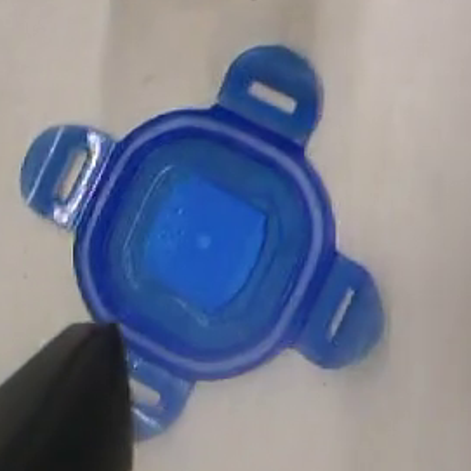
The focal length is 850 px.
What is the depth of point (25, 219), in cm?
29.7
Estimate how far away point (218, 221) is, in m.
0.278
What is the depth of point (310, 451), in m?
0.271
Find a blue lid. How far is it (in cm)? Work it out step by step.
Pixel: (202, 221)
Edge pixels: (161, 115), (259, 364)
Size in pixels = √((259 − 161)² + (364 − 115)²) = 268 px
Real size ≈ 8.8 cm
Depth = focal length × real size ÷ size in pixels = 850 × 8.8 ÷ 268 = 27.9 cm
